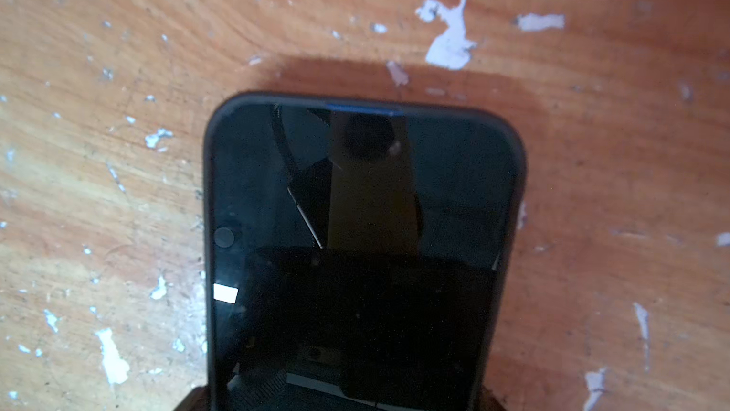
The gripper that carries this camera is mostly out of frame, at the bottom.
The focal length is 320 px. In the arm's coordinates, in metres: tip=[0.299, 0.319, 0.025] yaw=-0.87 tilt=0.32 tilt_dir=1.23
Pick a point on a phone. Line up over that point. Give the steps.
Phone: pixel (368, 361)
Going straight down, the gripper lands at: (334, 401)
Gap right in the picture ~ 0.010 m
Gap up in the picture ~ 0.015 m
Picture right, in the arm's axes = (cos(yaw), sin(yaw)) = (cos(-0.87), sin(-0.87)) = (0.645, -0.764)
Picture up, in the arm's axes = (-sin(yaw), cos(yaw)) = (0.764, 0.645)
Move = gap right * picture right + gap up * picture up = 0.010 * (0.645, -0.764) + 0.015 * (0.764, 0.645) = (0.018, 0.002) m
New position = tip + move = (0.299, 0.319) + (0.018, 0.002) = (0.317, 0.321) m
Length of the move = sqrt(0.018**2 + 0.002**2) = 0.018 m
Lined up to begin with (within 0.02 m)? 0.018 < 0.02, so yes
